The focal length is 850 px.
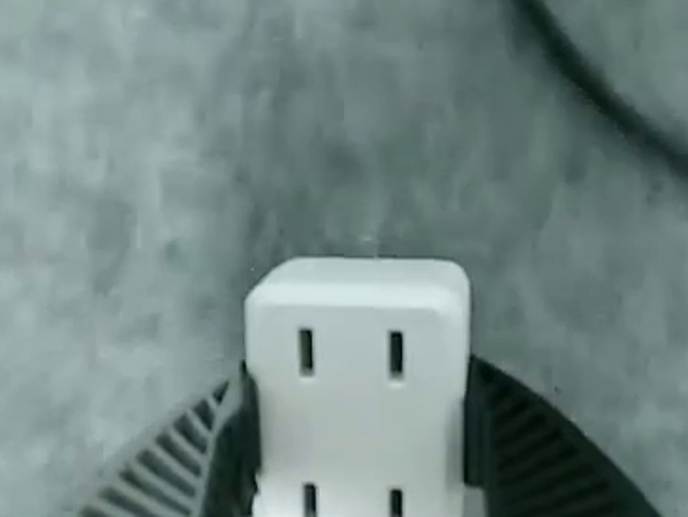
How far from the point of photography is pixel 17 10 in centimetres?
12.0

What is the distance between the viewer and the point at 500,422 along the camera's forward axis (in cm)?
10.7

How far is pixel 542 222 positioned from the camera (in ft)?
0.434

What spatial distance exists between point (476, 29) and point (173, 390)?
0.235ft

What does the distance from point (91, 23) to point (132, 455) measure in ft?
0.200

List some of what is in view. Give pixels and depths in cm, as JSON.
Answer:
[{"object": "white socket", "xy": [358, 326], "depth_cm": 11.1}]

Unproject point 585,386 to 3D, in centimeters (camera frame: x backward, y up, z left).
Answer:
(-13.8, -2.1, -3.9)

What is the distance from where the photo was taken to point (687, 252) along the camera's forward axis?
0.444 ft

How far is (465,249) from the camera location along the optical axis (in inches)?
5.19

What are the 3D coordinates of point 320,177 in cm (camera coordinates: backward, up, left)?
(-12.8, 1.2, 0.4)

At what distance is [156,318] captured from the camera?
0.130m

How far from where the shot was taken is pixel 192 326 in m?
0.130

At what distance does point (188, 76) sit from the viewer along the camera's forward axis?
123 mm

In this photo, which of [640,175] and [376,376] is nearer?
[376,376]

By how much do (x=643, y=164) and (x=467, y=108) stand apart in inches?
1.17

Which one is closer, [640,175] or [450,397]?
[450,397]

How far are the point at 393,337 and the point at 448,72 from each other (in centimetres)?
4.2
